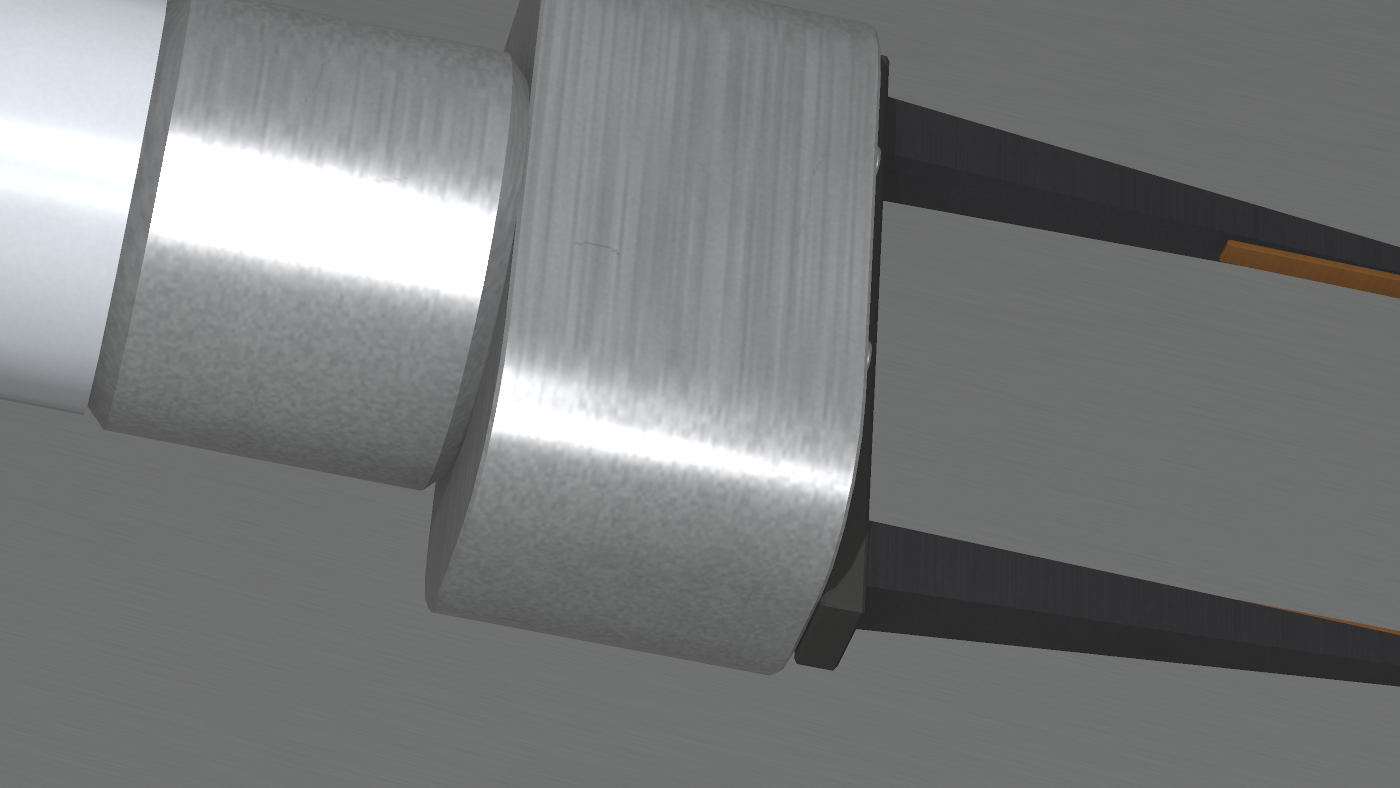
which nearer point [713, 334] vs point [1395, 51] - point [713, 334]
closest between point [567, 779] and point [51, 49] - point [51, 49]
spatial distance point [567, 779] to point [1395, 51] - 0.64 m
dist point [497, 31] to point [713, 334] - 1.67 m
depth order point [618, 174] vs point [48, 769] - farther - point [48, 769]
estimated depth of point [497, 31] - 2.22 m
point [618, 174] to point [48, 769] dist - 1.34 m
